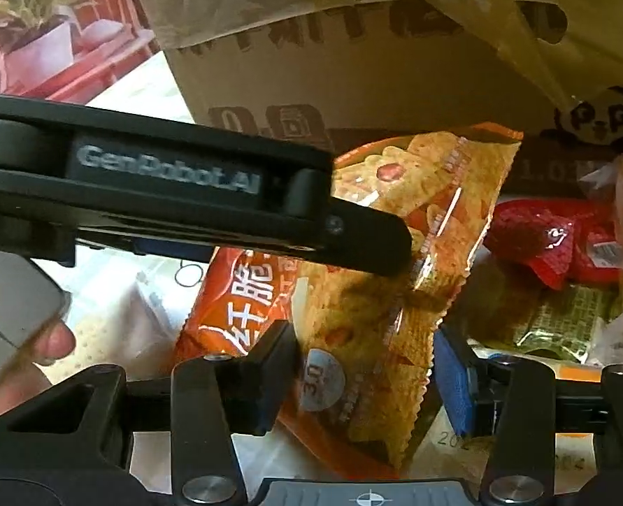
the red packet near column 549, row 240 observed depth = 8 inches
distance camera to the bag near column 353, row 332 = 5 inches
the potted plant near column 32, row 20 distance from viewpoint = 33 inches
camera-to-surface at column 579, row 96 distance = 6 inches
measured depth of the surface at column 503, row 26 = 6 inches
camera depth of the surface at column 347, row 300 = 6 inches
